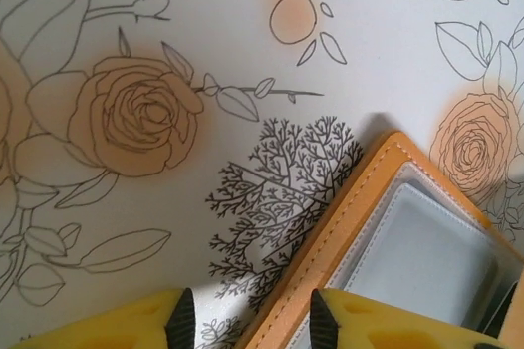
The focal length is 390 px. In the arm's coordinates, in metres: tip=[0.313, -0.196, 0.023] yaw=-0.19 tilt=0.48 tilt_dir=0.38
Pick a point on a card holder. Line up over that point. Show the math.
Card holder: at (402, 242)
Spot straight below the gripper: (238, 288)
Error right in the image: about 0.051 m
Error up in the image: about 0.006 m
Image right, in the arm's axes = (cos(yaw), sin(yaw)) = (cos(-0.19), sin(-0.19)) = (0.982, -0.189)
Image up, in the arm's axes = (-sin(yaw), cos(yaw)) = (0.189, 0.982)
Move = error right * image right + error up * image up = 0.051 * (0.982, -0.189) + 0.006 * (0.189, 0.982) = (0.051, -0.004) m
Goal = tip + move = (0.313, -0.196) + (0.051, -0.004) = (0.364, -0.200) m
Distance to move = sqrt(0.051^2 + (-0.004)^2) = 0.051 m
Lined up already (within 0.02 m)? 0.051 >= 0.02, so no
